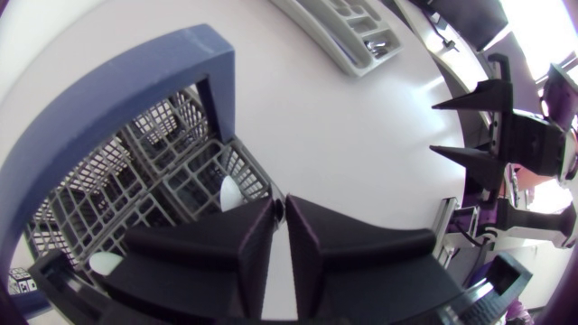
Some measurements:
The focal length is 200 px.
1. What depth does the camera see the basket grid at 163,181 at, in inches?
4.4 inches
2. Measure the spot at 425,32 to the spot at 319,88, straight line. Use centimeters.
83.3 centimeters
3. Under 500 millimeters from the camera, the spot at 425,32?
No
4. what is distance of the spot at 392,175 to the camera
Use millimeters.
324 millimeters
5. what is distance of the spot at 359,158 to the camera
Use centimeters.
31.1 centimeters
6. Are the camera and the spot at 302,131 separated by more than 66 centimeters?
No
